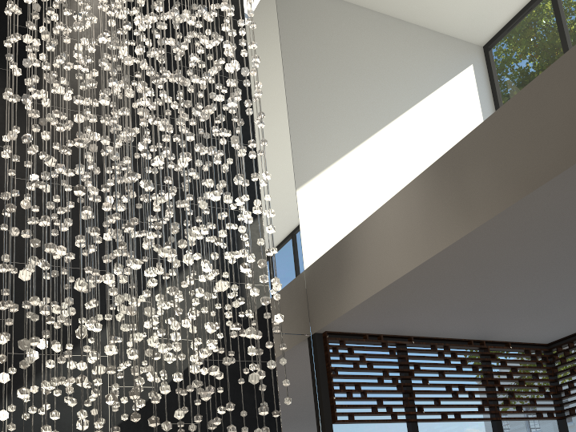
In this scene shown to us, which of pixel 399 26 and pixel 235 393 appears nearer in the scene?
pixel 235 393

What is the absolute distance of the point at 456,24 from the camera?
693cm

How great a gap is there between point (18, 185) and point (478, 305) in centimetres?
303

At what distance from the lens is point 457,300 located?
444 cm

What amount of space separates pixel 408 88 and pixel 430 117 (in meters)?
0.32

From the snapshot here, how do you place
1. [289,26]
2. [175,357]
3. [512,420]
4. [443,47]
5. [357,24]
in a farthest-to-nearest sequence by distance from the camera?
[443,47] > [357,24] > [289,26] > [512,420] > [175,357]

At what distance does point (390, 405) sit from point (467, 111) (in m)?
3.18

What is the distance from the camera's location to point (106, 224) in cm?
335

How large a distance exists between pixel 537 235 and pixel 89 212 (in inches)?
87.5

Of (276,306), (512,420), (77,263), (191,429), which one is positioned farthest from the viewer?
(512,420)

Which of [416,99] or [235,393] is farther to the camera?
[416,99]

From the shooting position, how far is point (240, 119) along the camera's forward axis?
376 cm

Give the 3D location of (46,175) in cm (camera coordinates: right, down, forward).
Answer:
(-104, -16, 314)

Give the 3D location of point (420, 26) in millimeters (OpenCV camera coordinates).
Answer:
(1258, -1756, 6908)

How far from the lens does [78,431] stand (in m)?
3.90

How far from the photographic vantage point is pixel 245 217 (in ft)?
11.2

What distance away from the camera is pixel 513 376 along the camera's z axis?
5.40 metres

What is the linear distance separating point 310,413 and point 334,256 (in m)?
1.09

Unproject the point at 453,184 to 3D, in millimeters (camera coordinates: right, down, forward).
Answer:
(870, -160, 3668)

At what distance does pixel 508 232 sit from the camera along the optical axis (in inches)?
139

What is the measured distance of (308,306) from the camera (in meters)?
5.08

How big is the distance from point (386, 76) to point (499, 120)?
3.06 metres

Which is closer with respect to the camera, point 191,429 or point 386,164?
point 191,429
